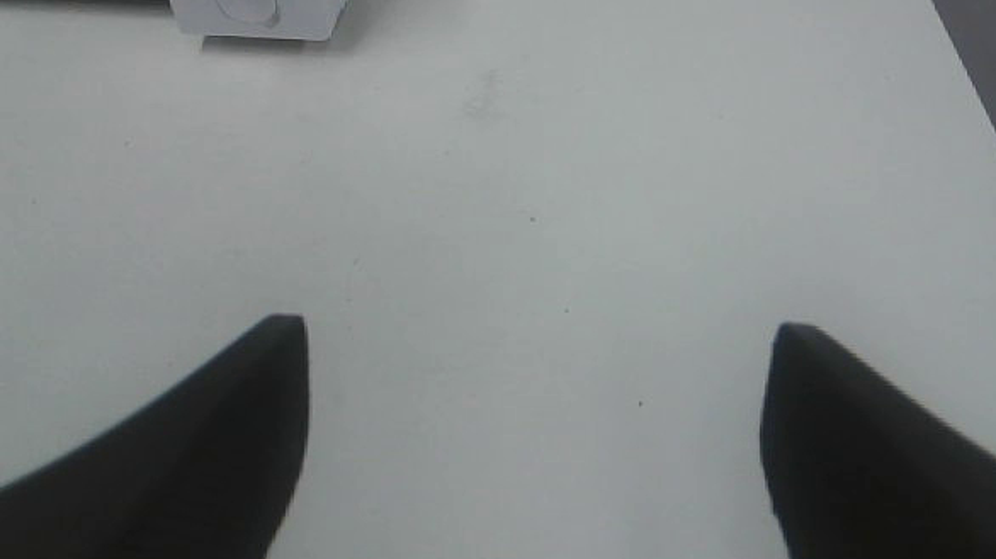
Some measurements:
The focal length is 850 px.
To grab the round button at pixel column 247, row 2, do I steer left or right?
Left
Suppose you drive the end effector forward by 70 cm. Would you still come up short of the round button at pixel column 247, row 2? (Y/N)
N
